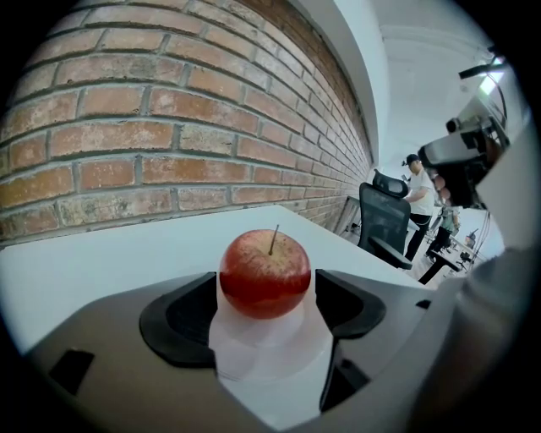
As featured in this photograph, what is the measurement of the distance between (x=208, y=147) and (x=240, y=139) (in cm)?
7.6

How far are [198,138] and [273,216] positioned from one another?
0.253m

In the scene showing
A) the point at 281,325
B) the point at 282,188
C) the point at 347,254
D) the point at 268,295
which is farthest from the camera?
the point at 282,188

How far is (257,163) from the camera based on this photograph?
1.032 feet

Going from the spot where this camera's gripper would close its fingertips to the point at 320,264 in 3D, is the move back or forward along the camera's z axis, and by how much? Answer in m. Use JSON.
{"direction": "forward", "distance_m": 0.093}

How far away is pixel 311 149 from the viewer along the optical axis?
451 mm

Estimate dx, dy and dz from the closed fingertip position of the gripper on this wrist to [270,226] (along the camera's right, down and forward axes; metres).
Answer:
(-0.006, -0.026, 0.183)

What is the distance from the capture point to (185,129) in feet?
0.573

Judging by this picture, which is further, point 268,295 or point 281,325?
point 281,325

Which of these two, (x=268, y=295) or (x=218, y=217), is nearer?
(x=268, y=295)

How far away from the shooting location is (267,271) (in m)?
0.069

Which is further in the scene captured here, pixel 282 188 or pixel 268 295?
pixel 282 188

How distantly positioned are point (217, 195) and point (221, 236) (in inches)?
4.07

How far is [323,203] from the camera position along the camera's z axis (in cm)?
76.4

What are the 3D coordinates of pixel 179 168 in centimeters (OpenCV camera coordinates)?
(-16.3, -8.3, 19.6)

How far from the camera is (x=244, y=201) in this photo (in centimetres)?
33.6

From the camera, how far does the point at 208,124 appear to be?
0.645 feet

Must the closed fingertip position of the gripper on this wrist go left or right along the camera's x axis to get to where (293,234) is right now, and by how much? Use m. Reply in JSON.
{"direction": "right", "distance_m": 0.046}

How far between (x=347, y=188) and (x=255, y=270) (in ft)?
4.261

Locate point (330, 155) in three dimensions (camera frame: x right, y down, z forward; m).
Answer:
(0.311, -0.304, 0.583)

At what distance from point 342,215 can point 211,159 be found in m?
1.472

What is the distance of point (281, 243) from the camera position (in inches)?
3.44

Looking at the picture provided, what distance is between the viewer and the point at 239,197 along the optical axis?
0.319m

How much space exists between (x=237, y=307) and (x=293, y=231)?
0.234m

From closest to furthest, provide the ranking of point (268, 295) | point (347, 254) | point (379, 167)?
point (268, 295) < point (347, 254) < point (379, 167)

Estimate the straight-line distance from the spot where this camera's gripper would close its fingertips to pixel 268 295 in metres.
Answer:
0.046

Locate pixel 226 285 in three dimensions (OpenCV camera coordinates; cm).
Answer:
(-2.7, 4.5, 7.2)
